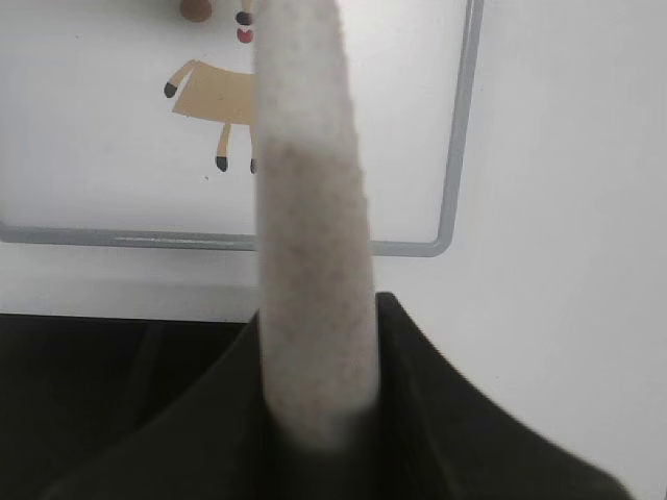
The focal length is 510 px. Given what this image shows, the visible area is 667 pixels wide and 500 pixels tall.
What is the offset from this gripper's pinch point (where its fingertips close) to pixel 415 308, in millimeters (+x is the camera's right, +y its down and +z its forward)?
(44, 17, 156)

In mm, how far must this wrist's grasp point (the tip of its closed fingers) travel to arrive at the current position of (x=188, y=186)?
147

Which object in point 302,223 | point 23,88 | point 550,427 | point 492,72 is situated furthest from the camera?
point 550,427

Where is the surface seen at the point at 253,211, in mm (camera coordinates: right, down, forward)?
(-40, -9, 249)

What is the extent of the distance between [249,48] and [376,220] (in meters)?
0.10

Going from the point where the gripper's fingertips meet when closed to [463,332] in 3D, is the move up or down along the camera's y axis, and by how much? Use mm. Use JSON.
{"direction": "down", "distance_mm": 31}

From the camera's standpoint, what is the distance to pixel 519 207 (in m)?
0.27

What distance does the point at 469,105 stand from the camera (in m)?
0.25

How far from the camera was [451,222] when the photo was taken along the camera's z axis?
0.858 ft

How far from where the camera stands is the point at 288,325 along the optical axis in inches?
3.30

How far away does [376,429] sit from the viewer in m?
0.09

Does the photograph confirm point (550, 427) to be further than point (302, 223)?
Yes

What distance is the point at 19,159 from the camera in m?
0.23

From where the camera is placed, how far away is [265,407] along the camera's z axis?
8.2 centimetres

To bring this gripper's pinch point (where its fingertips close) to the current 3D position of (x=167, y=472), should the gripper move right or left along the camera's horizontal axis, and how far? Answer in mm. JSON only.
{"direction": "left", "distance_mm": 18}

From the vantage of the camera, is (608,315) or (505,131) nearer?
(505,131)

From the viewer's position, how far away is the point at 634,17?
0.840ft

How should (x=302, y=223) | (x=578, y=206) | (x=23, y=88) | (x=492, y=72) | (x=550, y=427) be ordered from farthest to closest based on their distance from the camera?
(x=550, y=427), (x=578, y=206), (x=492, y=72), (x=23, y=88), (x=302, y=223)

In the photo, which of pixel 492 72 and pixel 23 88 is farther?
pixel 492 72

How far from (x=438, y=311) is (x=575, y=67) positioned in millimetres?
143

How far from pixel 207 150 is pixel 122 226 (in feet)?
0.18

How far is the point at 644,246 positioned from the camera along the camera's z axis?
28.5 cm

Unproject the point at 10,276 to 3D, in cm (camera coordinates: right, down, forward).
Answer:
(-15.6, 2.2, 24.8)

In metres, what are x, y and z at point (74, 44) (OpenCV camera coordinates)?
(-0.113, -0.081, 0.224)

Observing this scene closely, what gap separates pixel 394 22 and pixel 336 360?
0.645 ft

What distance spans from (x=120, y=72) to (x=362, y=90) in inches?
4.29

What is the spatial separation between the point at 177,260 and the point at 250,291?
0.04 meters
